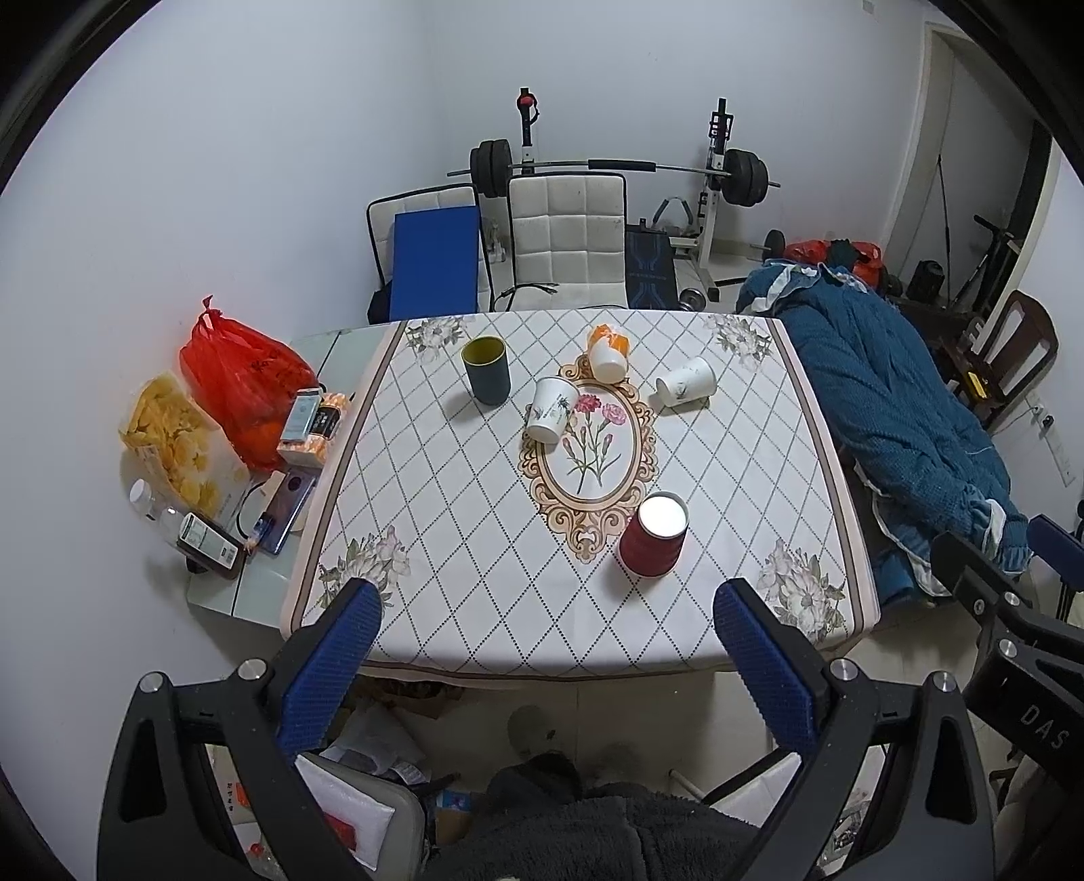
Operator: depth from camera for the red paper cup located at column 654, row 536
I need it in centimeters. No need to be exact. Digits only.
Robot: 45
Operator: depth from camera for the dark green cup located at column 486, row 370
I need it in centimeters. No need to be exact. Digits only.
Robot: 64
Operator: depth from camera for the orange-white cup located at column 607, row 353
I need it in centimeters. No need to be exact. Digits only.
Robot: 68
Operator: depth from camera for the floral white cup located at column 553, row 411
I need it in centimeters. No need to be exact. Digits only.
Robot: 63
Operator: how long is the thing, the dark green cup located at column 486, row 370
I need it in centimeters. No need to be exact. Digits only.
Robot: 12
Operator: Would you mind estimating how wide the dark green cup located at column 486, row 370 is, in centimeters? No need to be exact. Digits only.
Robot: 7
